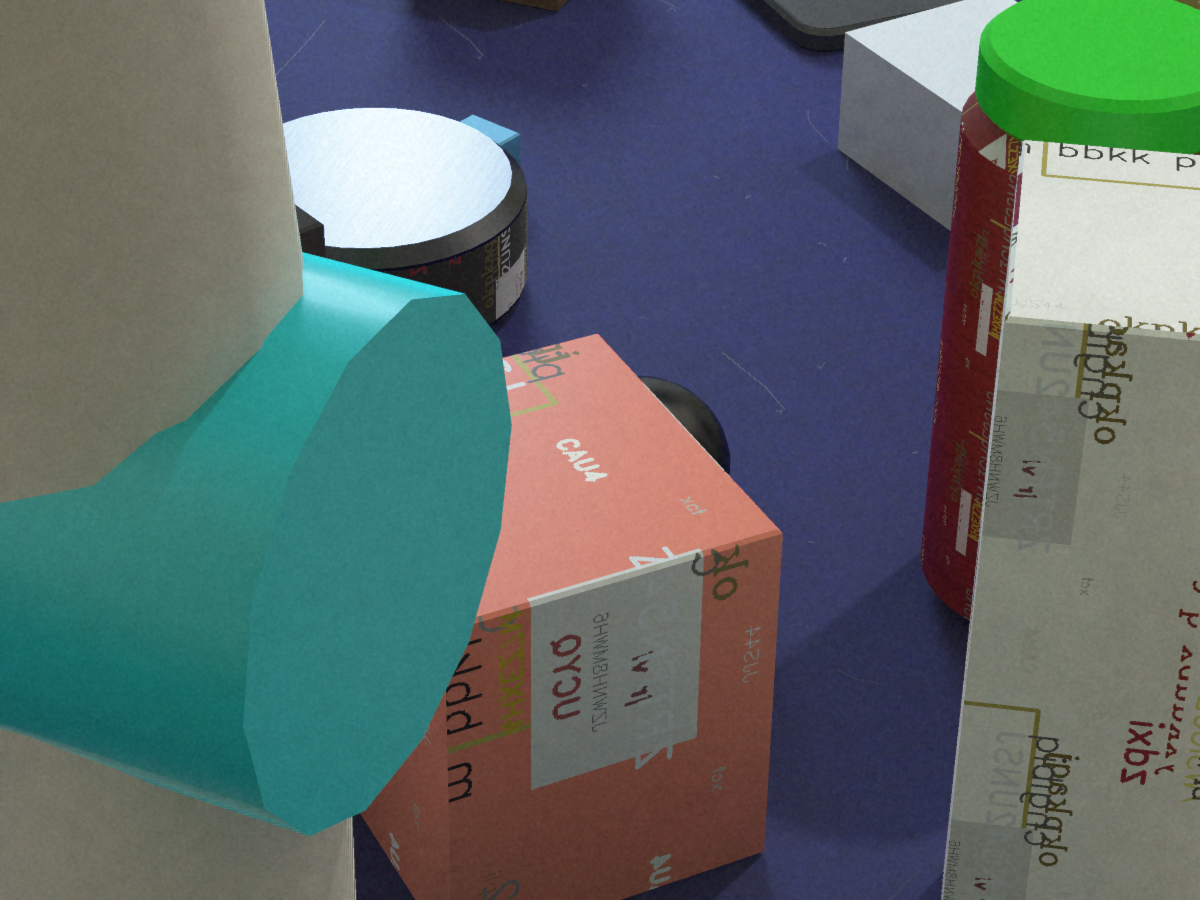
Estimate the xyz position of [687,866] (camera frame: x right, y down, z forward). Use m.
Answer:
(0.018, 0.087, 0.607)

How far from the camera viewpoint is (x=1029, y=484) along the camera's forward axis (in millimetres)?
481

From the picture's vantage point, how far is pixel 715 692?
0.584m

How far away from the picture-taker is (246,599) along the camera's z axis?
0.380m

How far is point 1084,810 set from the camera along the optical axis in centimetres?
51.8

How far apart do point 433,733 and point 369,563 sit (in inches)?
6.20

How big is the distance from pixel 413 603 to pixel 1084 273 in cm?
12.7

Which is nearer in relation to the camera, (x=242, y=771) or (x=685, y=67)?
(x=242, y=771)

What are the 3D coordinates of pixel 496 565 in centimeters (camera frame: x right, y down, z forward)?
(-2.0, 2.2, 55.8)

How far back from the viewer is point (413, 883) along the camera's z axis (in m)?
0.601

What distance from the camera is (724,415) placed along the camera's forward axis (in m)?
0.754

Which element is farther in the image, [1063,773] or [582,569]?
[582,569]

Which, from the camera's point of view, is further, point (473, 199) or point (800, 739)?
point (473, 199)

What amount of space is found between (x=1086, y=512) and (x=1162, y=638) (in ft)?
0.094

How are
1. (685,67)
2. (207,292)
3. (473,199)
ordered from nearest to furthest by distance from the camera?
(207,292) < (473,199) < (685,67)

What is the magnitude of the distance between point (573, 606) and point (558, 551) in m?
0.013

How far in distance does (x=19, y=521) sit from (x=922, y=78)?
481 mm

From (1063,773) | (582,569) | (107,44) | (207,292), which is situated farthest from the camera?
(582,569)

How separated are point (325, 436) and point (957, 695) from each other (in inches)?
11.94

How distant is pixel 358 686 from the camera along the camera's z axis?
418 millimetres

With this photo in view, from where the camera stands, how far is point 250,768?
15.47 inches

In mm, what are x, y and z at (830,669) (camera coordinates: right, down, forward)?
(53, 50, 668)

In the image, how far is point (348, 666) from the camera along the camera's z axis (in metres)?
0.413
